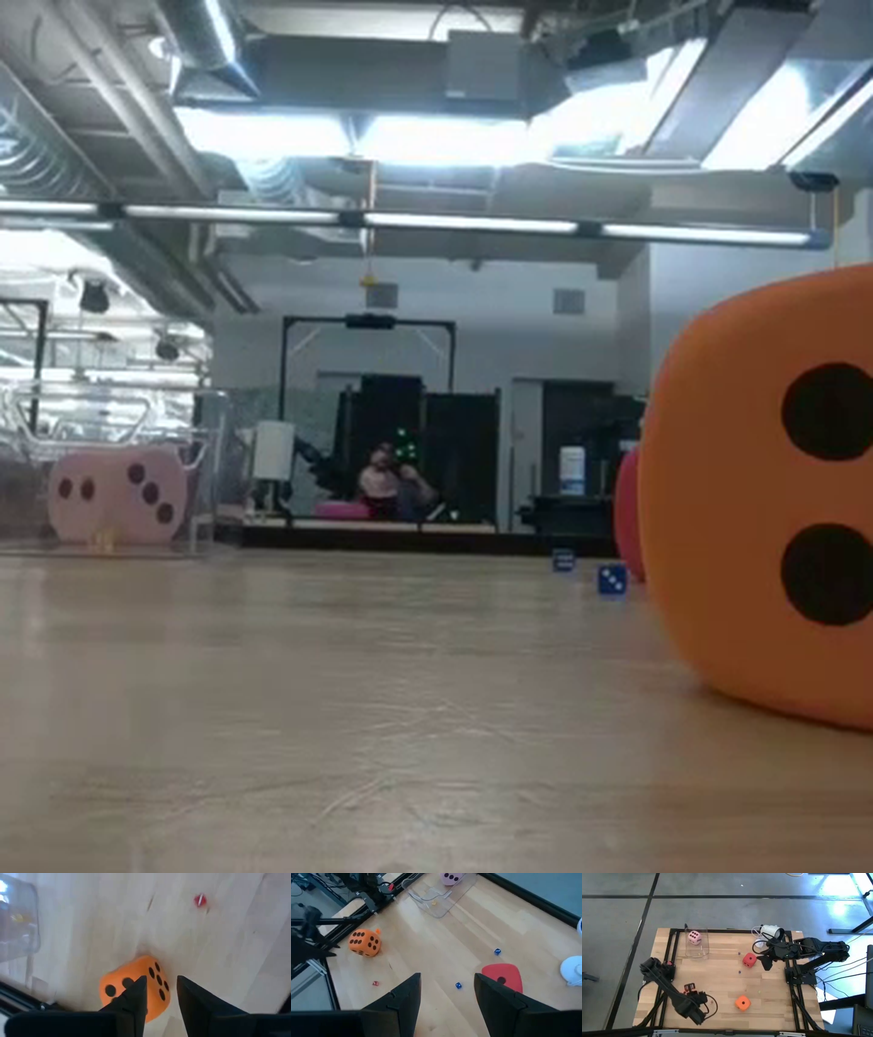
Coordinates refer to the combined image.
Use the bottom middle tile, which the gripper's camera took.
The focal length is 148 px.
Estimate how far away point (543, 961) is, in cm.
38.6
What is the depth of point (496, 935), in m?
0.451
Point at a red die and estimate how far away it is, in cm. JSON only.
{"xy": [502, 977], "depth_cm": 32.3}
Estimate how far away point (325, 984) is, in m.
0.576
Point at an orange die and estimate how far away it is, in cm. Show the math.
Pixel: (364, 942)
Opposite edges: (364, 955), (365, 928)
Span in the image = sqrt((365 - 364)^2 + (955 - 928)^2) = 27 px
Physical span: about 9.5 cm
Depth = focal length * physical span / span in the image = 148 * 9.5 / 27 = 52.1 cm
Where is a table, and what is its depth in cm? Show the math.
Pixel: (447, 978)
Opposite edges: (337, 995), (573, 928)
Span in the image = sqrt((573 - 337)^2 + (995 - 928)^2) = 245 px
Physical span: about 78.2 cm
Depth = focal length * physical span / span in the image = 148 * 78.2 / 245 = 47.2 cm
